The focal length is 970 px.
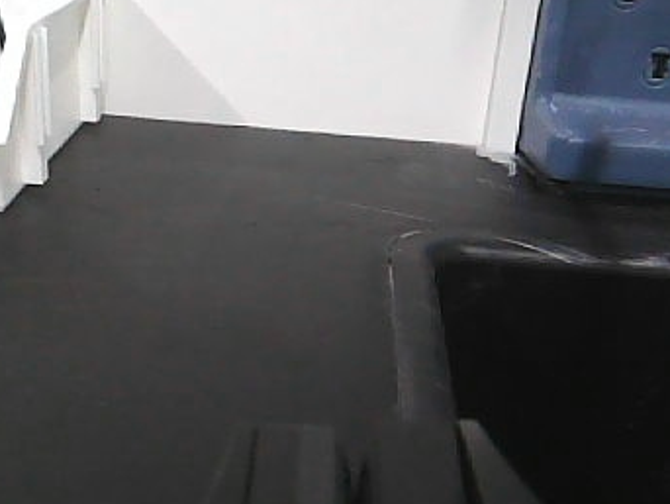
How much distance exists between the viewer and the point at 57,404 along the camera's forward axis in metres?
0.43

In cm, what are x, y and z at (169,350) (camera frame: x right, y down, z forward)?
(-8.1, 4.8, 47.8)

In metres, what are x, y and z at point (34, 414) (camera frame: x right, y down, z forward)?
(-0.130, 0.070, 0.422)

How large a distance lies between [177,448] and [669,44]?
512 mm

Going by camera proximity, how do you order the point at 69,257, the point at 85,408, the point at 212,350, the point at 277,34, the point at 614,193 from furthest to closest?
the point at 277,34 > the point at 614,193 > the point at 69,257 > the point at 212,350 > the point at 85,408

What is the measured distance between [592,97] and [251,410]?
430 millimetres

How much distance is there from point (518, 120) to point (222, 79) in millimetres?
240

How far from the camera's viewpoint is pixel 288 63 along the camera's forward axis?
774 mm

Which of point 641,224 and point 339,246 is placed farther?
point 641,224

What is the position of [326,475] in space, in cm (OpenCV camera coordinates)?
(-0.1, 2.4, 10.3)

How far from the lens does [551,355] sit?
24.58 inches

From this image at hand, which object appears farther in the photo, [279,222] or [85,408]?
[279,222]

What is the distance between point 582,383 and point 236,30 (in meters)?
0.38

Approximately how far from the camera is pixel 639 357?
0.62m

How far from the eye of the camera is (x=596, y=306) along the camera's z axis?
1.999 ft

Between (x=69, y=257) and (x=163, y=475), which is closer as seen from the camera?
(x=163, y=475)

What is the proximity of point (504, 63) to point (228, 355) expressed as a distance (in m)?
0.39

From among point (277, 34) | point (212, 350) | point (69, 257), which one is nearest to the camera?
point (212, 350)

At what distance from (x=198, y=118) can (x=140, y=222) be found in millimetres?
208

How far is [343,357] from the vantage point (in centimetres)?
48.4

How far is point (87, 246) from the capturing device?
57.2 cm

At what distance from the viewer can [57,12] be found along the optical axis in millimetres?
639

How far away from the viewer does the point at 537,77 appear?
2.440 ft
